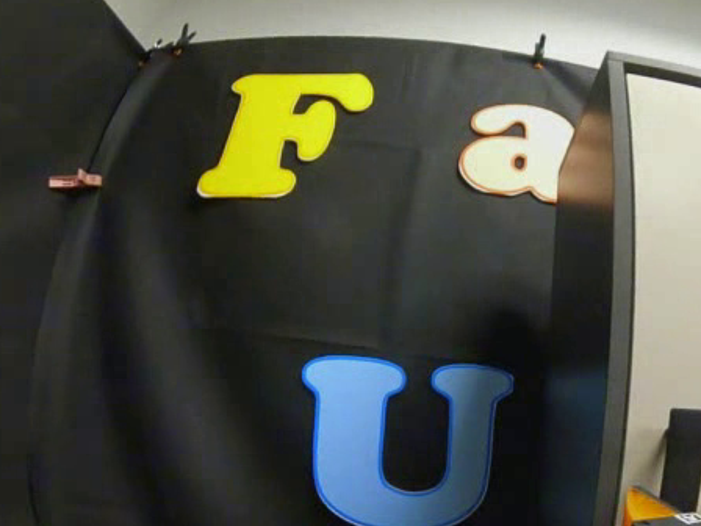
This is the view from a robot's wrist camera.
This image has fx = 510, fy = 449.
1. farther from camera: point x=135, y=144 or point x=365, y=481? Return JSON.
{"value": "point x=135, y=144"}
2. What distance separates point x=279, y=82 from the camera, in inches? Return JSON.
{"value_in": 39}
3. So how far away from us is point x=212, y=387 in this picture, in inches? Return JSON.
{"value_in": 31}
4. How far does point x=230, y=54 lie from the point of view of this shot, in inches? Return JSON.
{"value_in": 41}
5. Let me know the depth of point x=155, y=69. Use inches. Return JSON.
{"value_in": 42}
